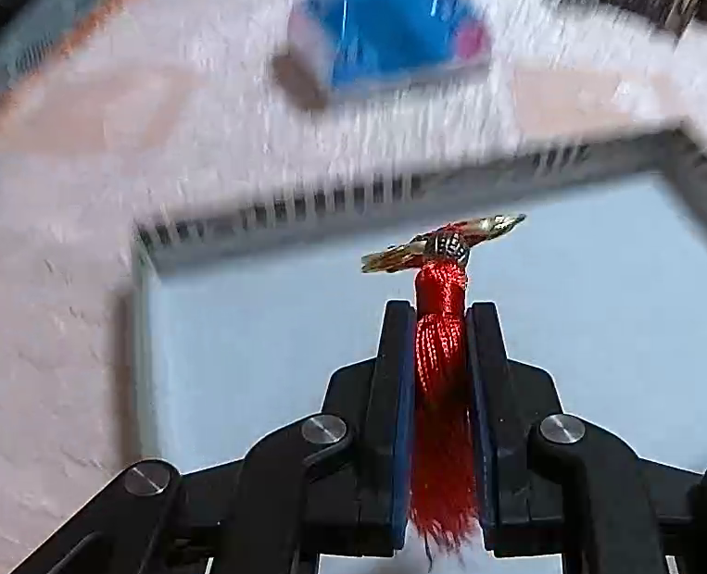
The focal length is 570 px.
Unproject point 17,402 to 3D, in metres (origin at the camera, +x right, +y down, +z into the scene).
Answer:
(-0.176, 0.067, 0.258)

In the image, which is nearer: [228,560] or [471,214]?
[228,560]

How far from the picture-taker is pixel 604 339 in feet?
0.878

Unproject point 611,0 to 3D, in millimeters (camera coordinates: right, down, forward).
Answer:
(262, -290, 489)

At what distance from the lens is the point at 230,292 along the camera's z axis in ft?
0.964

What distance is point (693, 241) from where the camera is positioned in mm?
298

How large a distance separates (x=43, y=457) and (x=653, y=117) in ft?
1.516

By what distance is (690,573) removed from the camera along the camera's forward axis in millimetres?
60

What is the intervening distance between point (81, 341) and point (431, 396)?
0.233 meters

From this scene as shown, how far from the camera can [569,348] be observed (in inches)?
10.50

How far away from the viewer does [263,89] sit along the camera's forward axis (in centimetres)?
40.5

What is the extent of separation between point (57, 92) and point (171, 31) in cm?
12.1

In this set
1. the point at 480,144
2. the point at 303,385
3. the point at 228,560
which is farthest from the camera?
the point at 480,144

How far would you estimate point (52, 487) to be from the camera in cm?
23.3

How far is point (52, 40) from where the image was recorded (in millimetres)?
478

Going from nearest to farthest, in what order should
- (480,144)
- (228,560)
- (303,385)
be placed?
(228,560), (303,385), (480,144)

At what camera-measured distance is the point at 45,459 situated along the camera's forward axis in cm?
24.1

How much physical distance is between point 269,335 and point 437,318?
6.51 inches

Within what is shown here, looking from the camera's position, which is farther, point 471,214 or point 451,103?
point 451,103

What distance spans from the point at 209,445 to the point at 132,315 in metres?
0.087

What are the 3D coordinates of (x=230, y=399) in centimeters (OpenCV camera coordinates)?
(-5.8, 5.3, 25.9)

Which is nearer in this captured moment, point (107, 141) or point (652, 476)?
point (652, 476)

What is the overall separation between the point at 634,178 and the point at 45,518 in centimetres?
38.5
